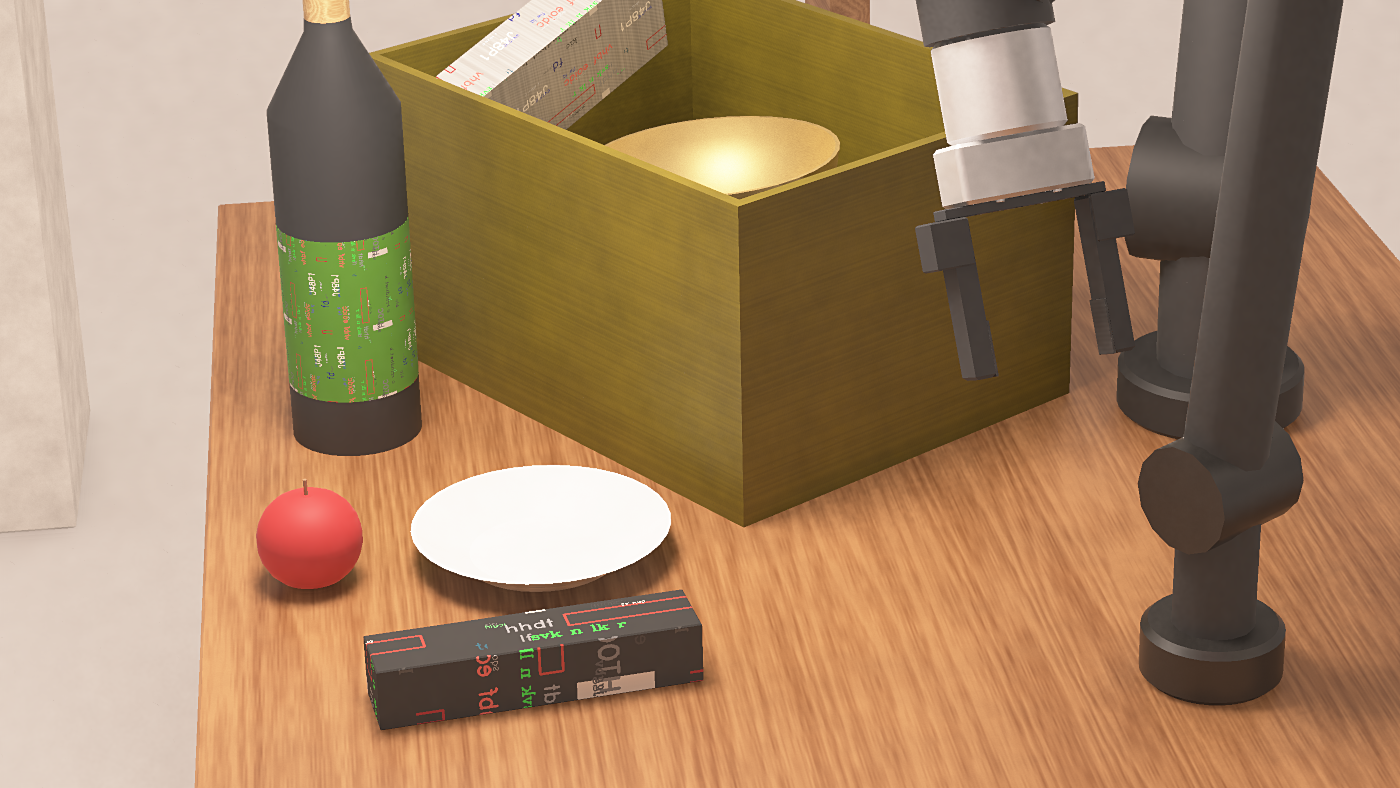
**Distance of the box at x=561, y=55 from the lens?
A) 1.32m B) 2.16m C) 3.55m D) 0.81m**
B

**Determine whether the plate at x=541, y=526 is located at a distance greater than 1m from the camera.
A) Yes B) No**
A

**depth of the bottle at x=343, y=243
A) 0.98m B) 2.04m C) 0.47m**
B

